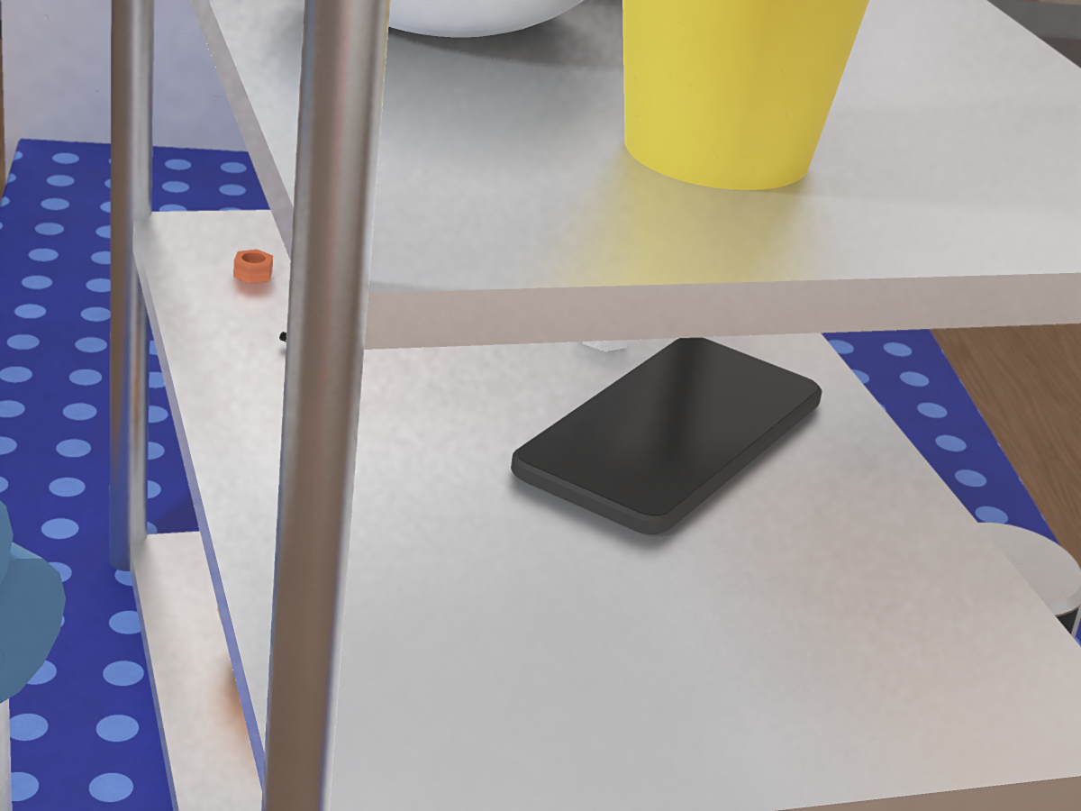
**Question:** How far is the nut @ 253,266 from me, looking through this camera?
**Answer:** 34.2 in

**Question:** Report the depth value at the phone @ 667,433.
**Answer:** 30.8 in

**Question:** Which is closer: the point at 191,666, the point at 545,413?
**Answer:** The point at 545,413

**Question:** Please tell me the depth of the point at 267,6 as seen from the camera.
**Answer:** 25.4 in

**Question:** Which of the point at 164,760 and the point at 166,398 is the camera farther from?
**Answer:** The point at 166,398

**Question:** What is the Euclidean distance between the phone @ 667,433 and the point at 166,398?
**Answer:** 18.6 in

